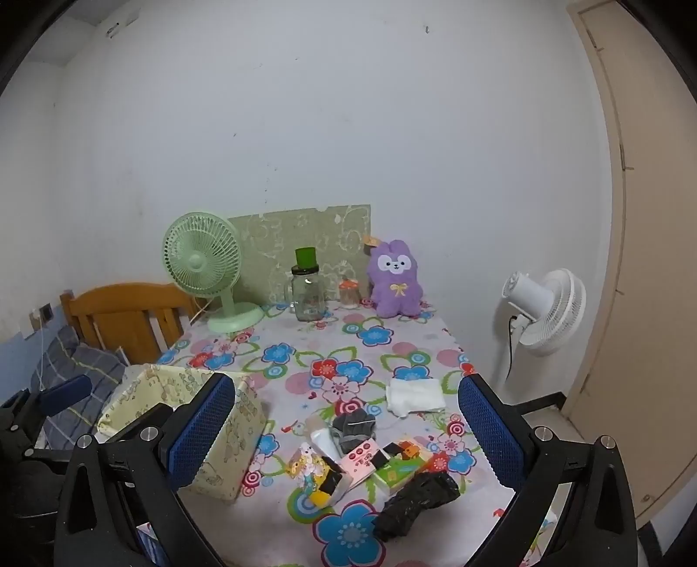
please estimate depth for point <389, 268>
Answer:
about 0.699 m
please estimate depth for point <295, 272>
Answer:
about 0.666 m
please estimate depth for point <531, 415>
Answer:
about 1.078 m
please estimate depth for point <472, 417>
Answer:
about 0.096 m
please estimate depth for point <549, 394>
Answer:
about 1.043 m
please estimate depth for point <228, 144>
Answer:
about 0.653 m
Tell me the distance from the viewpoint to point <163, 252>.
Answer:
about 0.552 m
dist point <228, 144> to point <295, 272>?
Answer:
about 0.458 m
